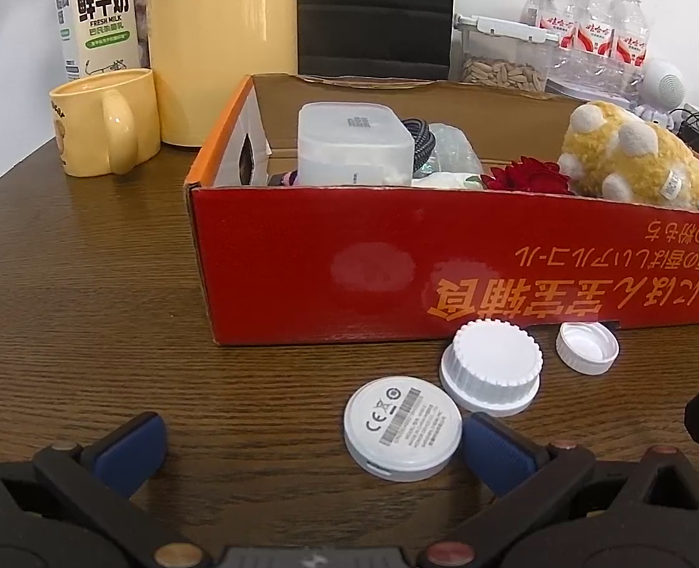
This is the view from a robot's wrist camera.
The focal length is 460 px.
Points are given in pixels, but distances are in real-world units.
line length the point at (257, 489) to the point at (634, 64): 0.698 m.
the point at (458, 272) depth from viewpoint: 0.171 m.
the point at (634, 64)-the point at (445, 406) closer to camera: The point at (445, 406).
